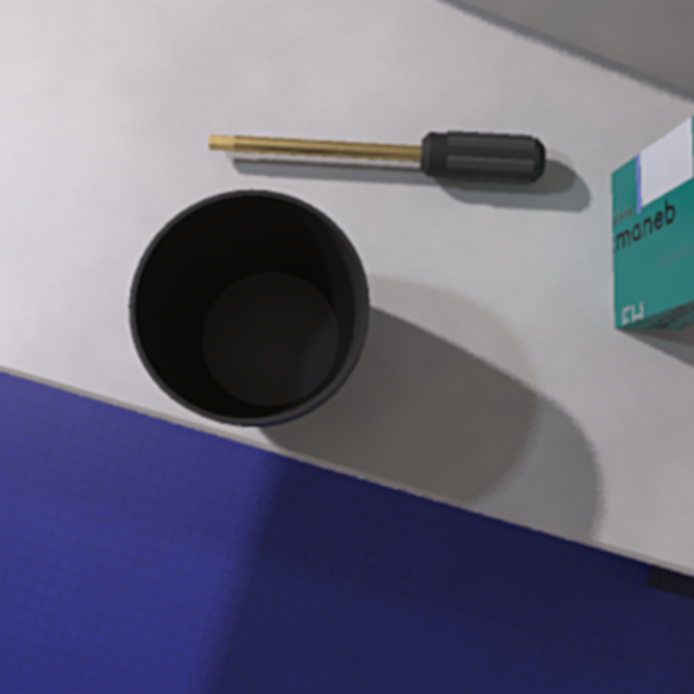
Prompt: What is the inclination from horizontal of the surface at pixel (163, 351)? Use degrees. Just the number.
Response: 83

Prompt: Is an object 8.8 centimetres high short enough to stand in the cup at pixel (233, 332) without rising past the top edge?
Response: No

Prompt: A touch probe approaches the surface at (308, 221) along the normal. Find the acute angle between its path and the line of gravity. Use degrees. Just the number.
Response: 87

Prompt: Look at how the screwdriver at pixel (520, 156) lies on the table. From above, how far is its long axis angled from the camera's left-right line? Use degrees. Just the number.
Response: 3

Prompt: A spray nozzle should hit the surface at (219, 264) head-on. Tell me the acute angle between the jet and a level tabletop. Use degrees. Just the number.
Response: 15

